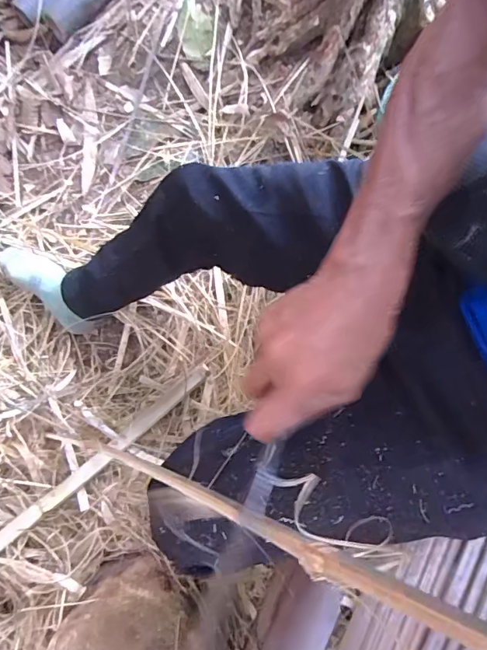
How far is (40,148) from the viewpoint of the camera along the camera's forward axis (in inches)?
38.59

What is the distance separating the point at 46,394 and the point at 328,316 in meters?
0.687

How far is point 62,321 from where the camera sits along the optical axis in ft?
2.816

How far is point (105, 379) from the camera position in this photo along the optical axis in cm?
87.7

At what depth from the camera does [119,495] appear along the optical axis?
784 millimetres

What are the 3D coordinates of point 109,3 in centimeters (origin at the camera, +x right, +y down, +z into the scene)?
(-31.3, -74.2, 102.5)

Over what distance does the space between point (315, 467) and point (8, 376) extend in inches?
27.62

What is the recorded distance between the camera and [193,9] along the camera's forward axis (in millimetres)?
1028

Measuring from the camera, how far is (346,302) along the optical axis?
30.1 cm

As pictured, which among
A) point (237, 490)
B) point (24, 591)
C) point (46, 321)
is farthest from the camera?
point (46, 321)

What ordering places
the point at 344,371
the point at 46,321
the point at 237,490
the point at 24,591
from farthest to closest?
the point at 46,321
the point at 24,591
the point at 237,490
the point at 344,371

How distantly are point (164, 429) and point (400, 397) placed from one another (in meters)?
0.528

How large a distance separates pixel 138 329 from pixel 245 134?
46.7 centimetres

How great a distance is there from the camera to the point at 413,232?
1.024 feet

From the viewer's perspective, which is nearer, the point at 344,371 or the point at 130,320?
the point at 344,371

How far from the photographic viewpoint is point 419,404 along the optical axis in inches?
16.37

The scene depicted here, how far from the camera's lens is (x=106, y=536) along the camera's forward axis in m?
0.751

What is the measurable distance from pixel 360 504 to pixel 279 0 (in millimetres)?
1036

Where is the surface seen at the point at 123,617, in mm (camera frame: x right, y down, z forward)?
(-181, 443, 640)

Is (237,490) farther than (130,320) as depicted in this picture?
No

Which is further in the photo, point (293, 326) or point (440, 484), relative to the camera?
point (440, 484)

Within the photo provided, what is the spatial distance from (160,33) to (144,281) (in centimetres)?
64.4

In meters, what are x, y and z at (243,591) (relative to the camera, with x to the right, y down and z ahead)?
(-0.001, 0.429, 0.693)
